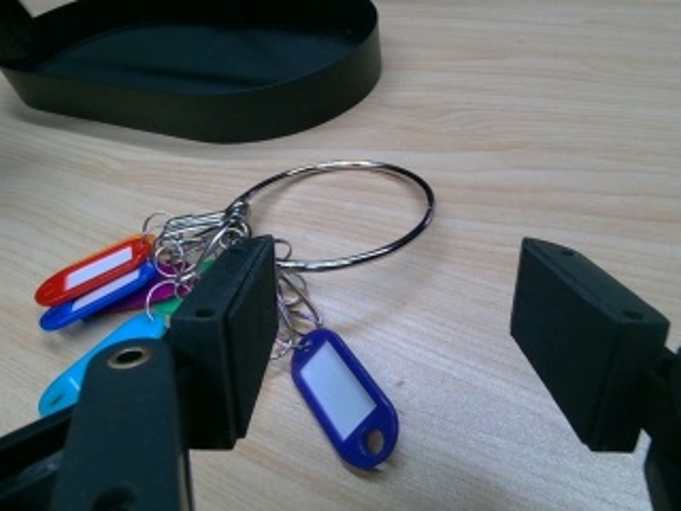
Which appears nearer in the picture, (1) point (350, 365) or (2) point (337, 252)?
(1) point (350, 365)

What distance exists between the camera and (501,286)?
0.546 feet

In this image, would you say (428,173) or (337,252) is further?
(428,173)

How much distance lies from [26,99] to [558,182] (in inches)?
13.54

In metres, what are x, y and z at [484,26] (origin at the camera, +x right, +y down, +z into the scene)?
(0.102, -0.162, 0.322)

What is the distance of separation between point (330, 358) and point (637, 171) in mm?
159

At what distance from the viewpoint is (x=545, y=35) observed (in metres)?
0.300

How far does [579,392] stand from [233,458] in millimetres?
102

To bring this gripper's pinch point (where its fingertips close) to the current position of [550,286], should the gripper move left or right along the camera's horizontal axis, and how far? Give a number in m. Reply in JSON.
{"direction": "right", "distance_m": 0.027}

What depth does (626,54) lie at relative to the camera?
269 mm

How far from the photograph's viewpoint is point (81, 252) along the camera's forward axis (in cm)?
21.5

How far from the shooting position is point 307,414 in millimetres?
144

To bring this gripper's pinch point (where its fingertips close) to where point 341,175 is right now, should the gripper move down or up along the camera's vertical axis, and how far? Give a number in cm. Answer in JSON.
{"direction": "up", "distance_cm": 4.5}

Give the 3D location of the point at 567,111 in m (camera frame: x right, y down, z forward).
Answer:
(0.118, -0.075, 0.236)

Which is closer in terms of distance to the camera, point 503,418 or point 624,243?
point 503,418

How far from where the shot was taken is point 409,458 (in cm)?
13.0

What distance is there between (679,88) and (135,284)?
0.283 meters

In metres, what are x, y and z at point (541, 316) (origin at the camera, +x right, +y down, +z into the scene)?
(0.040, 0.012, 0.089)

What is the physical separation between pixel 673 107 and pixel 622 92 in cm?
2.7

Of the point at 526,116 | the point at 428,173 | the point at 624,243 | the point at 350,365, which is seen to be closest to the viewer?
the point at 350,365

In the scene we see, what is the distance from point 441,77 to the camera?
279 millimetres

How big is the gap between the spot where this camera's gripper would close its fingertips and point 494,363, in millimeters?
57

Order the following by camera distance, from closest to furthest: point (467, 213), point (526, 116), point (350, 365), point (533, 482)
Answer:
point (533, 482) < point (350, 365) < point (467, 213) < point (526, 116)

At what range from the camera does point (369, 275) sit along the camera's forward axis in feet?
0.589

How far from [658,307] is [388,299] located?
9.1cm

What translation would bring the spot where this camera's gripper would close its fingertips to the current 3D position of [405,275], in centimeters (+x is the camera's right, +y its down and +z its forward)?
(1.2, 0.1, 6.5)

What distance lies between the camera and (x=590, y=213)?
0.184m
